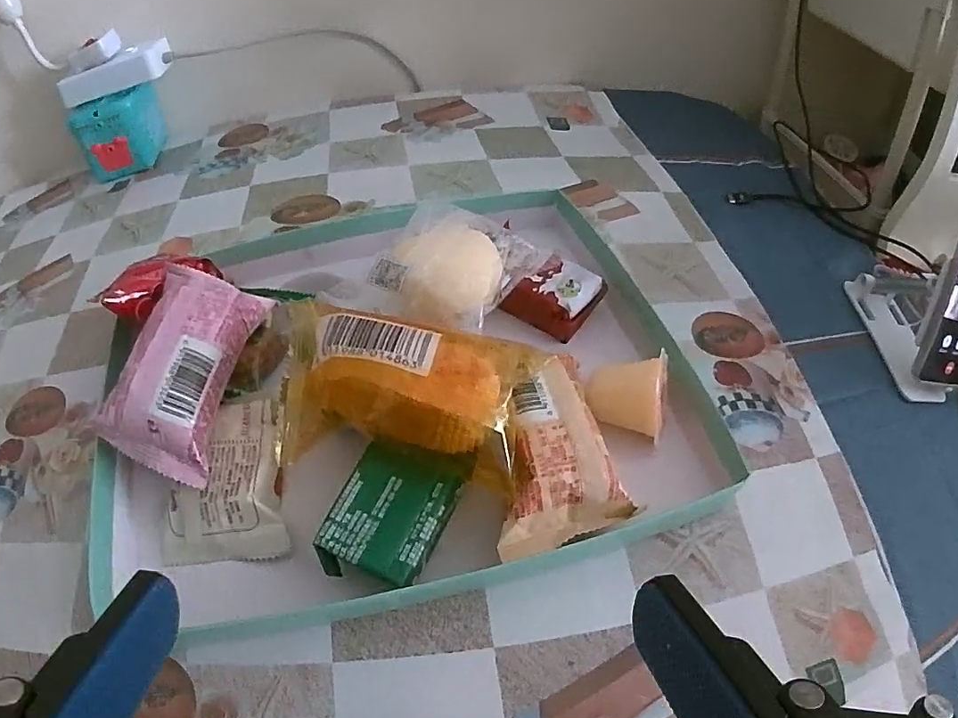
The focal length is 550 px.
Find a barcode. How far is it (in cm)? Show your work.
Position in the image: (348, 336)
Edges: (320, 334), (434, 352)
Apparent size = √((434 - 320)² + (352 - 334)²) = 115 px
Physical size ≈ 4.5 cm
Distance = focal length × physical size / apparent size = 550 × 4.5 / 115 = 21.5 cm
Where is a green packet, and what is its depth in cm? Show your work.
Position in the image: (383, 525)
Edges: (344, 484), (440, 535)
Apparent size = √((440 - 344)² + (535 - 484)²) = 109 px
Physical size ≈ 4.4 cm
Distance = focal length × physical size / apparent size = 550 × 4.4 / 109 = 22.2 cm
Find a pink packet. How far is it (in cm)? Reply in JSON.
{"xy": [156, 416], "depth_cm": 21.9}
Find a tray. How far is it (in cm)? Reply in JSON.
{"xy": [681, 480], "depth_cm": 23.7}
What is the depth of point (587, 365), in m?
0.281
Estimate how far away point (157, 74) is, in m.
0.391
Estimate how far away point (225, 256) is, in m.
0.323
